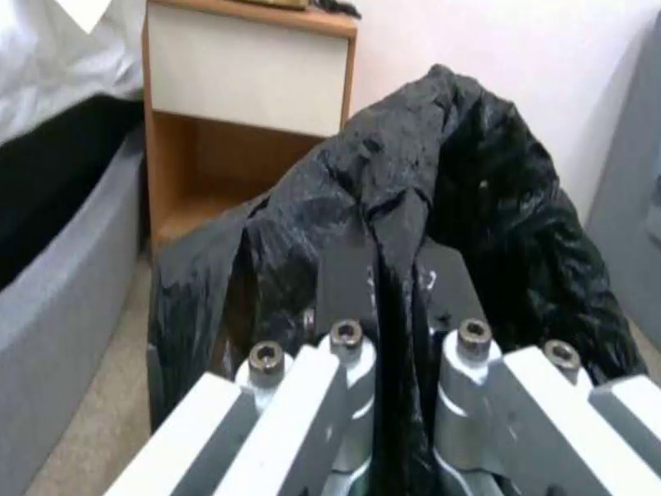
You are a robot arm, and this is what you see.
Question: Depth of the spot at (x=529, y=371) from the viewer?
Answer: 74 millimeters.

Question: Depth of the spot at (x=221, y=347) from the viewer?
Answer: 137 millimeters.

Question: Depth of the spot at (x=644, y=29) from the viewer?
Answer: 1059 millimeters.

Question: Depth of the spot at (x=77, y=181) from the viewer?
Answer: 697 millimeters.

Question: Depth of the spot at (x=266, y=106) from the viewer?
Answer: 790 millimeters.

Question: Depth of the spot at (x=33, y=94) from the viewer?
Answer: 497 millimeters.

